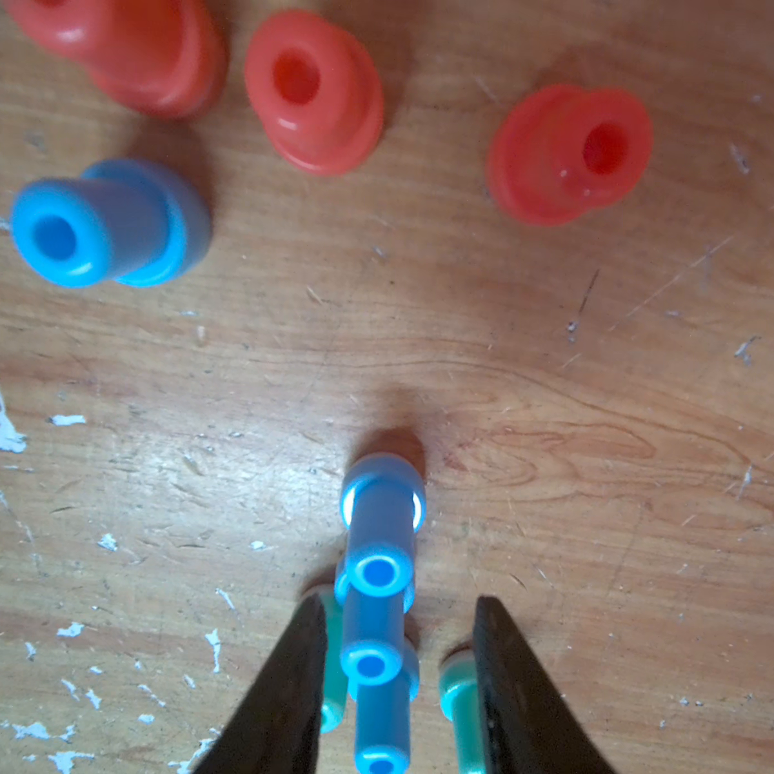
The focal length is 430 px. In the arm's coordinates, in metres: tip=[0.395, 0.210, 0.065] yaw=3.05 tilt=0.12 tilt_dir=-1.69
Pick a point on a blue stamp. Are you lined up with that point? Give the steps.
Blue stamp: pixel (379, 644)
Going straight down, the gripper lands at: (405, 573)
Error right in the image ≈ -0.007 m
Error up in the image ≈ -0.023 m
Image right, in the arm's axes = (cos(yaw), sin(yaw)) = (cos(3.05), sin(3.05)) = (-0.996, 0.091)
Image up, in the arm's axes = (-sin(yaw), cos(yaw)) = (-0.091, -0.996)
Move = error right * image right + error up * image up = -0.007 * (-0.996, 0.091) + (-0.023) * (-0.091, -0.996) = (0.009, 0.022) m
Target = tip + move = (0.395, 0.210) + (0.009, 0.022) = (0.404, 0.232) m
Distance to move = sqrt(0.009^2 + 0.022^2) = 0.024 m
Lined up (within 0.02 m)? 0.024 >= 0.02, so no
